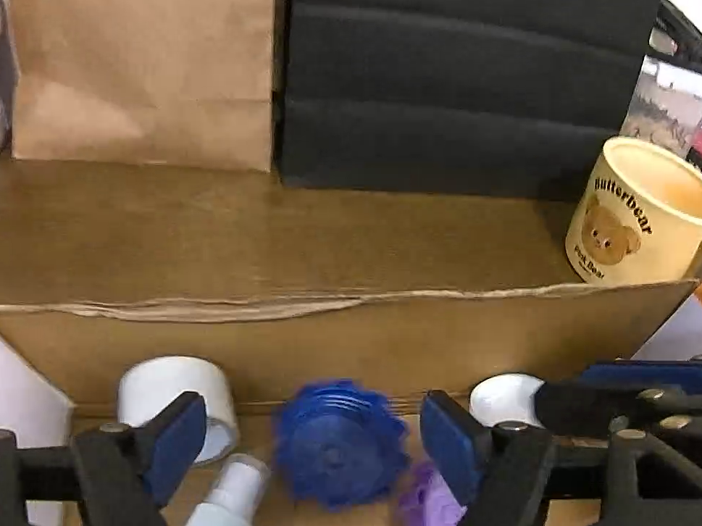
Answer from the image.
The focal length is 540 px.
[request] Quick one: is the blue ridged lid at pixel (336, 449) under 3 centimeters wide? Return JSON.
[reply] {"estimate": false}
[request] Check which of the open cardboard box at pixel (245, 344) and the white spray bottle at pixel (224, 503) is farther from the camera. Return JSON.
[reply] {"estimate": "open cardboard box"}
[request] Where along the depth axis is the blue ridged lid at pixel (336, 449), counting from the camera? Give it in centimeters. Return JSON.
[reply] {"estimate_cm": 19.8}
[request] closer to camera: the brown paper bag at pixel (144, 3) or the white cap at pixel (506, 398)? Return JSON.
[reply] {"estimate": "white cap"}
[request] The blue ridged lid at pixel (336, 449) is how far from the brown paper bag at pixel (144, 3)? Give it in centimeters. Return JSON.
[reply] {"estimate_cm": 29.9}
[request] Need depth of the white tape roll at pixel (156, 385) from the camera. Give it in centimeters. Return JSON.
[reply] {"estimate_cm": 18.9}
